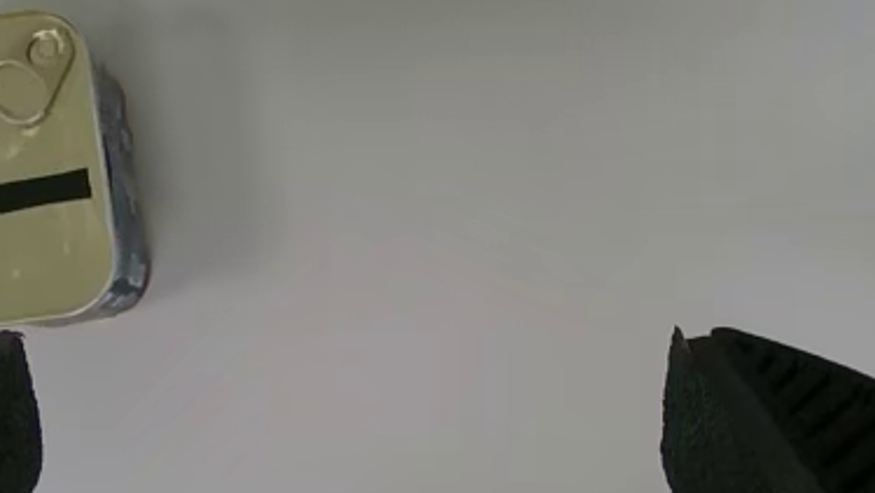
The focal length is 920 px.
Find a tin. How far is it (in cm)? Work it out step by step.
Pixel: (38, 230)
Edges: (14, 13), (51, 322)
Apparent size = √((51 - 14)² + (322 - 13)²) = 311 px
Physical size ≈ 9.9 cm
Depth = focal length × physical size / apparent size = 920 × 9.9 / 311 = 29.3 cm
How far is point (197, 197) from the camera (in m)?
0.334
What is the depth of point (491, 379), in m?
0.330
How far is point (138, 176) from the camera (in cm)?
33.4
